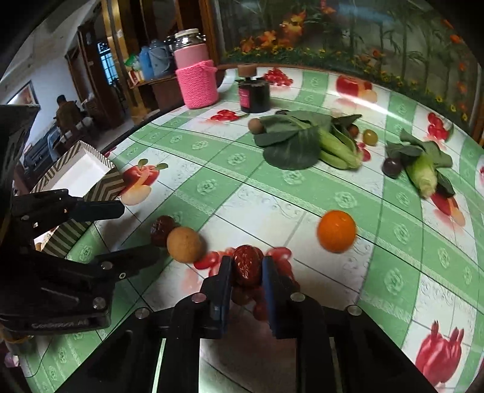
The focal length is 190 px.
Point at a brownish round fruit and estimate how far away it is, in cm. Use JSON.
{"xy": [184, 242], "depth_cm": 12.5}
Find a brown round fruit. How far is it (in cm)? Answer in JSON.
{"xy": [353, 130], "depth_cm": 21.5}
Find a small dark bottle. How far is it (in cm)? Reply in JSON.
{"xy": [254, 93], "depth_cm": 26.6}
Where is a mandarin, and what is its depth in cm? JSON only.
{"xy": [336, 228], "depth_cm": 11.7}
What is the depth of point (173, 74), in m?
1.046
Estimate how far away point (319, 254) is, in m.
0.130
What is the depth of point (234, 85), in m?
0.410
